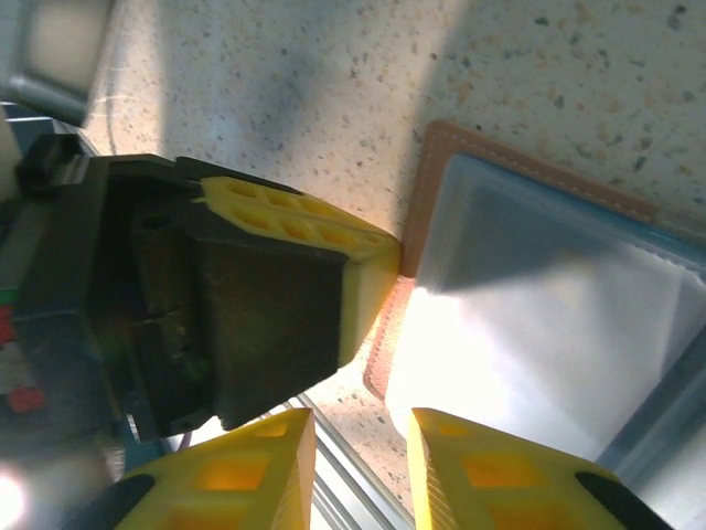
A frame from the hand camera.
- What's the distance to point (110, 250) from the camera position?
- About 8.5cm.
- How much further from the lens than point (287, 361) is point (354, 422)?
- About 8.4cm.
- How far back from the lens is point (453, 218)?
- About 12.1cm.
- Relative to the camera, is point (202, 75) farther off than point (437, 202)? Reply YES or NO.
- YES.
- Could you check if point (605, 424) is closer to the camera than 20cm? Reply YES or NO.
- YES.
